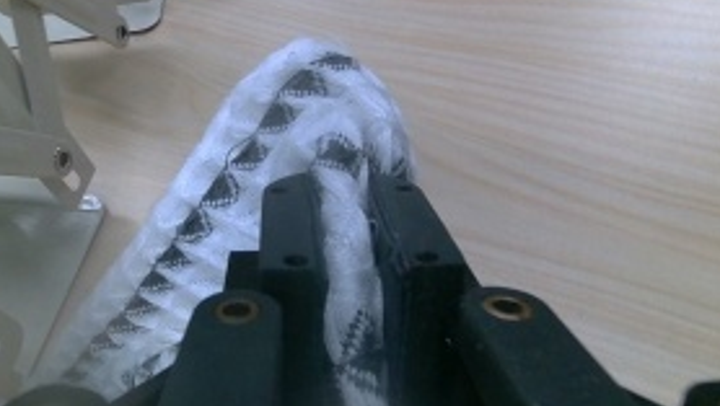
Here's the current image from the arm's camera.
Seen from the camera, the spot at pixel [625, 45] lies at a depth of 27 cm.
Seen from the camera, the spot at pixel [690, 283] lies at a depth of 21 cm.
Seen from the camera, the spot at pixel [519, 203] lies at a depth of 23 cm.
